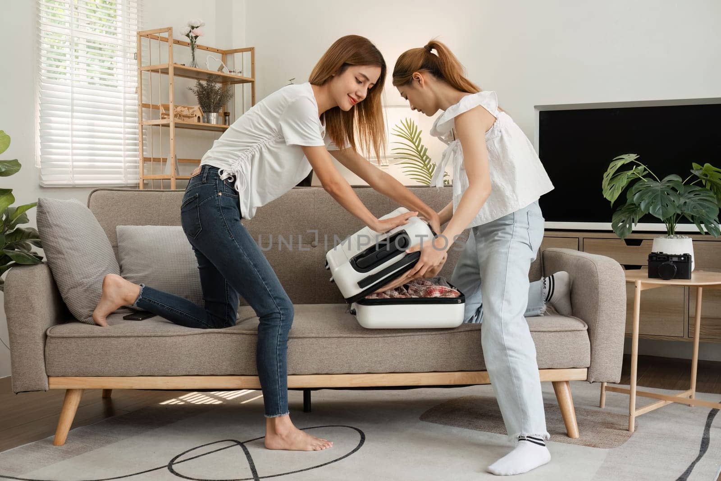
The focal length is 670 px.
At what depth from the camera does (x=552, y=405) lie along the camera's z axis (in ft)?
8.38

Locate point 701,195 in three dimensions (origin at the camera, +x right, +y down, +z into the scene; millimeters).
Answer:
(1270, -166, 2488)

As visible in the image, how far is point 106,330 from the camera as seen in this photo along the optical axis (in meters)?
2.08

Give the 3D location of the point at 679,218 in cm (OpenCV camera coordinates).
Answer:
(121, -8, 254)

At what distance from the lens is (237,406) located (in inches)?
103

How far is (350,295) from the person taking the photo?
2.00 m

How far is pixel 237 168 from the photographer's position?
2.01 metres

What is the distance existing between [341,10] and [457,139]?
260 cm

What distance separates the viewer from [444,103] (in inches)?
83.4

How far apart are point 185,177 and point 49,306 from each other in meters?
2.11

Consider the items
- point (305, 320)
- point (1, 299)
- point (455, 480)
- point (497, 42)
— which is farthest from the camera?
point (497, 42)

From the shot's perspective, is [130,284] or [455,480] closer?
[455,480]

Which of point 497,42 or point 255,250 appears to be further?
point 497,42

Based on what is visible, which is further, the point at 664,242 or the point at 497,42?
the point at 497,42

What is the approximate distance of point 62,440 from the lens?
2133 mm

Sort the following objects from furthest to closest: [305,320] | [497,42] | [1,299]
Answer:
[497,42], [1,299], [305,320]

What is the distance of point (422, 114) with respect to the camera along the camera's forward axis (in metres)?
4.22

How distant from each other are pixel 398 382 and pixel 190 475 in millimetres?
664

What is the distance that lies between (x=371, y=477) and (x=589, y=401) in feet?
3.94

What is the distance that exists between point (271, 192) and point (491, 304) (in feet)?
2.47

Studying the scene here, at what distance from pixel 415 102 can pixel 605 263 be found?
0.79 meters

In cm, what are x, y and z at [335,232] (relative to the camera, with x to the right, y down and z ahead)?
(-9, -3, 257)

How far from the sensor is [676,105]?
3496 mm
